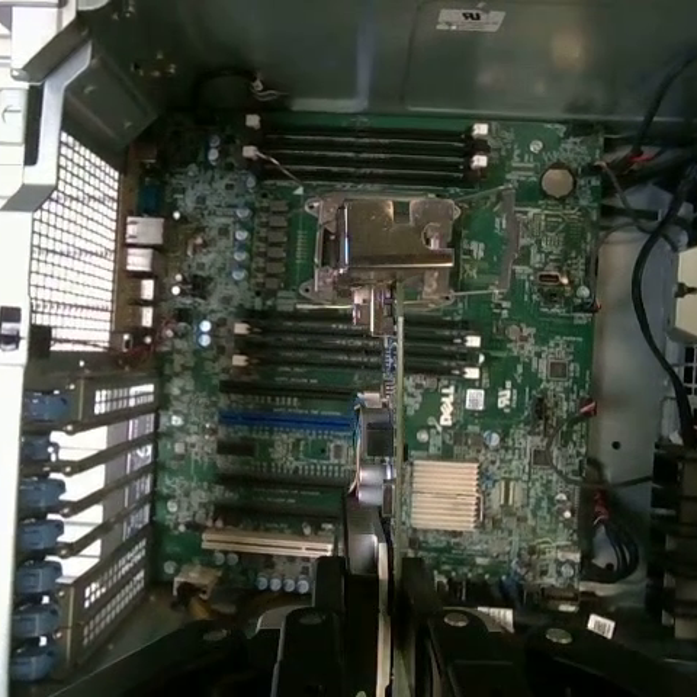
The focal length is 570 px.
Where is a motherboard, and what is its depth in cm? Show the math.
Location: (283, 352)
Edge pixels: (160, 349), (590, 358)
Span in pixels = sqrt((590 - 160)^2 + (358 - 349)^2) = 430 px
True span: about 28.4 cm
Distance = focal length * true span / span in pixels = 570 * 28.4 / 430 = 37.6 cm
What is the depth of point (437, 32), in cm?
28.5
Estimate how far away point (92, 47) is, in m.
0.25
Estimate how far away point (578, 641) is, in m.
0.09
